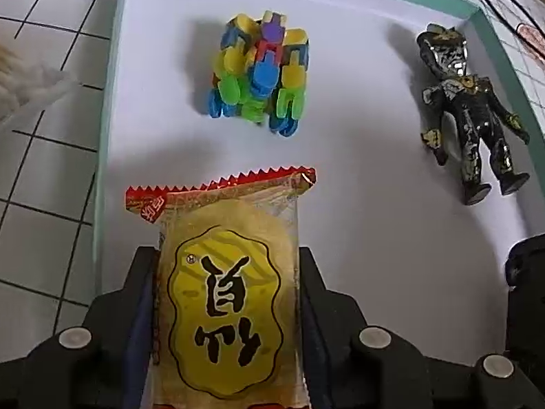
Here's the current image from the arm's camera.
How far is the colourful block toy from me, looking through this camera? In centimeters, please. 14.9cm.
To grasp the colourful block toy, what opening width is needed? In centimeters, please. 3.6cm.
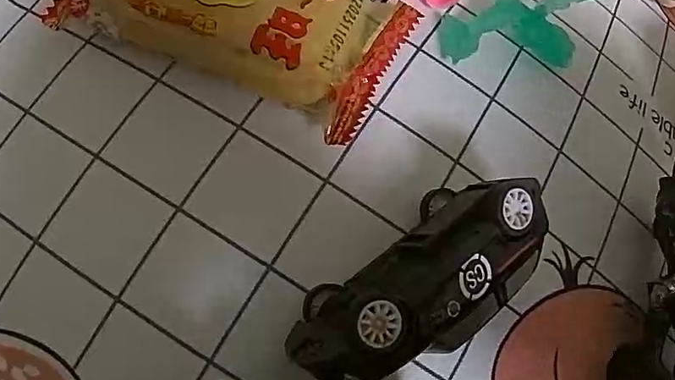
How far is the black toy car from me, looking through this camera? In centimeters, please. 11.1cm.
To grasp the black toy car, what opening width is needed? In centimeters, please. 2.9cm.
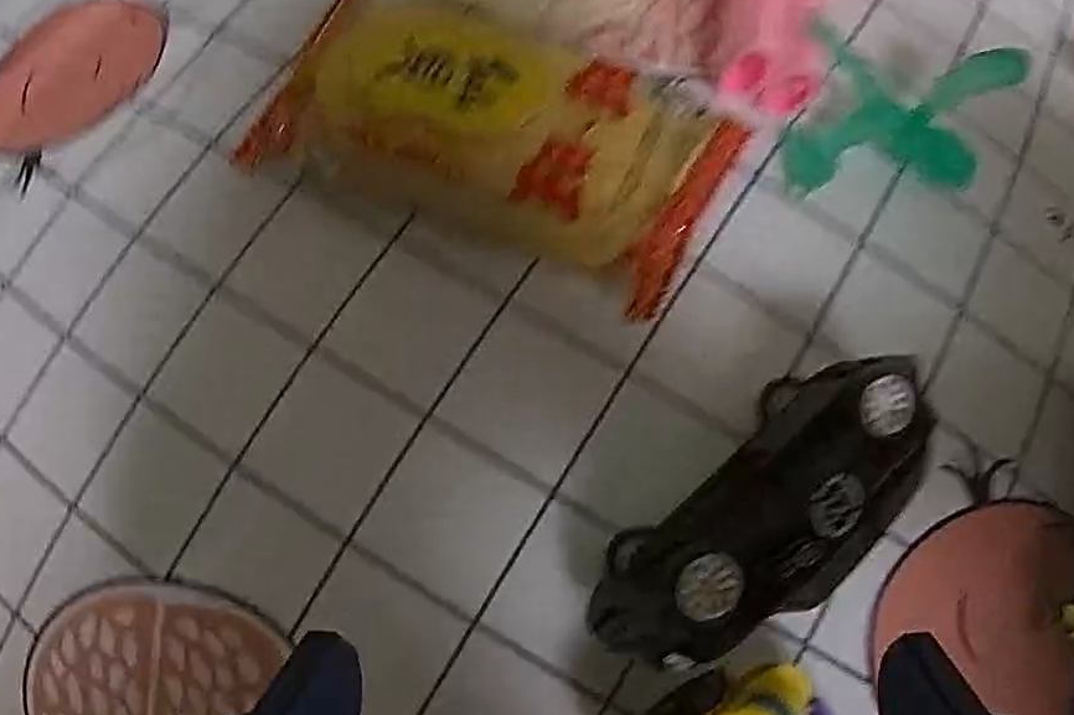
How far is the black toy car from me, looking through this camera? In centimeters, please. 12.0cm.
